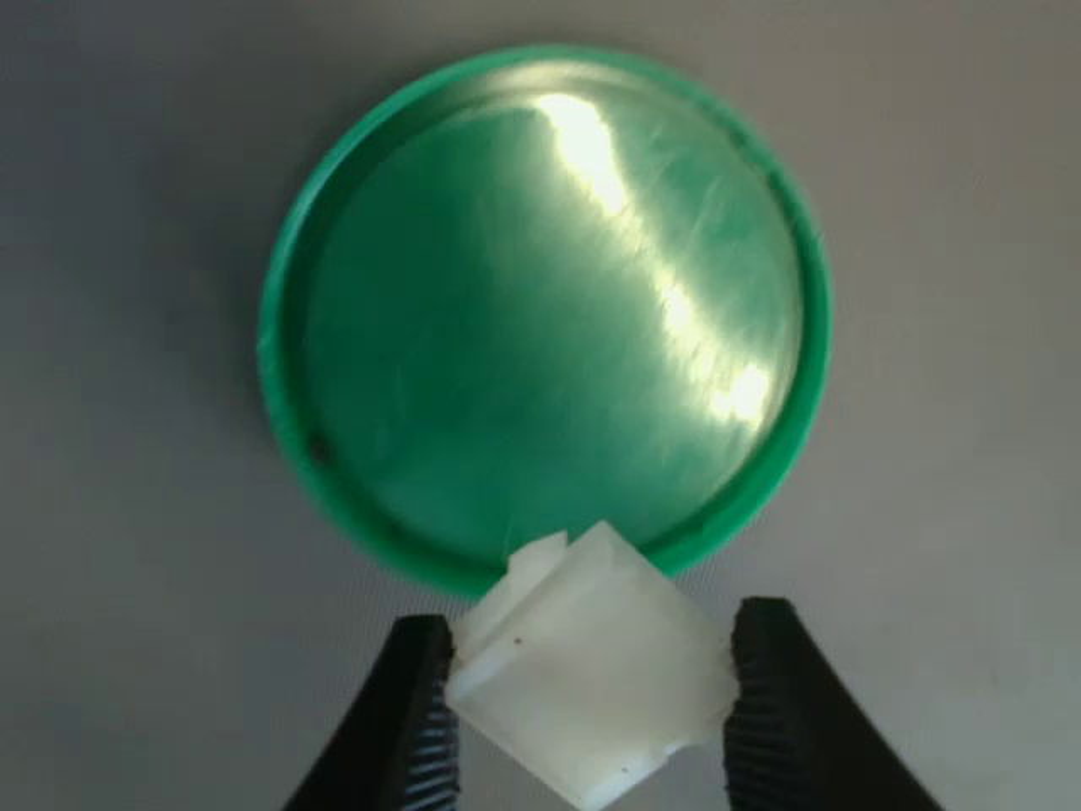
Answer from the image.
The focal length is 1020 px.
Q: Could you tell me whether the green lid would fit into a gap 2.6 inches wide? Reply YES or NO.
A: NO
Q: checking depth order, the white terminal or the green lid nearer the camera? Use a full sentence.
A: Between the white terminal and the green lid, the one closer to the camera is the white terminal.
